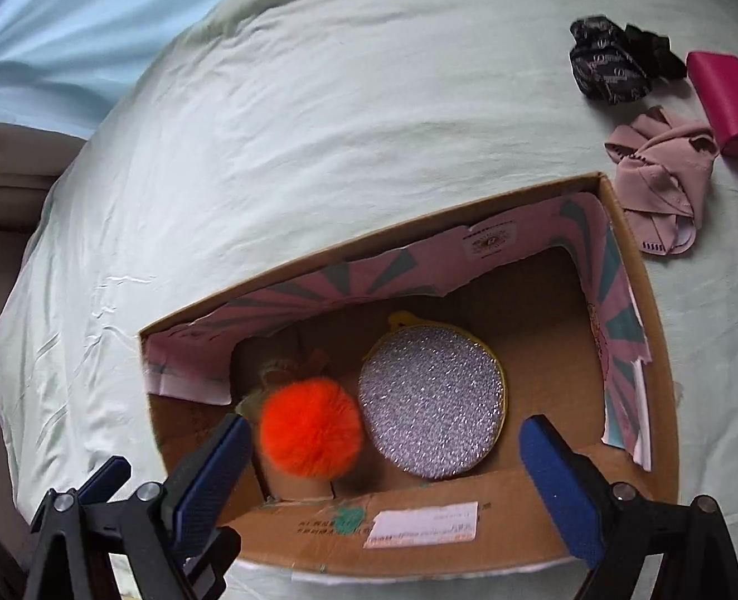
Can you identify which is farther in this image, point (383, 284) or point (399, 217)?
point (399, 217)

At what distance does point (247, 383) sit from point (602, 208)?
29.1cm

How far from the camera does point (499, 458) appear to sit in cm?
20.4

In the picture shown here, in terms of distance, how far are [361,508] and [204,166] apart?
38.6cm

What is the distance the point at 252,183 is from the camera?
1.033ft

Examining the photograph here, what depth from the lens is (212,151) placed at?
13.69 inches

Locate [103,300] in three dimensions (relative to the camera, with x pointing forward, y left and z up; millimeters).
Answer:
(433, 431, 9)

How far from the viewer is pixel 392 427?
226 mm

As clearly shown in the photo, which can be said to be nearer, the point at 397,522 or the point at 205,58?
the point at 397,522

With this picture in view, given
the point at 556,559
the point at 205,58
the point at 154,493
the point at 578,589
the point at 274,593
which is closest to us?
the point at 154,493

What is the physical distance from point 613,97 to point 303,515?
38.0cm

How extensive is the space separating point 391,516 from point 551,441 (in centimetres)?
14.1

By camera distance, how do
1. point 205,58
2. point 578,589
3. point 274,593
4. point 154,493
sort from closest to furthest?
point 154,493
point 578,589
point 274,593
point 205,58

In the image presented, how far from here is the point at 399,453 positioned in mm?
222

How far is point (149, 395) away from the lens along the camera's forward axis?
21.4 centimetres

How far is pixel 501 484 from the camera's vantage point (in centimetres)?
17.7

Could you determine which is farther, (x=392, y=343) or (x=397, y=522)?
(x=392, y=343)

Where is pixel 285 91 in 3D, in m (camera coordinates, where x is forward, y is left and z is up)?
(0.313, 0.092, 0.227)

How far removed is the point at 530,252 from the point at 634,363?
100mm

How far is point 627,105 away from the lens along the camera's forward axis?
182mm

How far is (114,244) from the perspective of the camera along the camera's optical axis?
1.418 feet

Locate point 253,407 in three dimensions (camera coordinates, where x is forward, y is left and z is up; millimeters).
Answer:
(239, 88, -79)

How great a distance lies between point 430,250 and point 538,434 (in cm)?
9.8
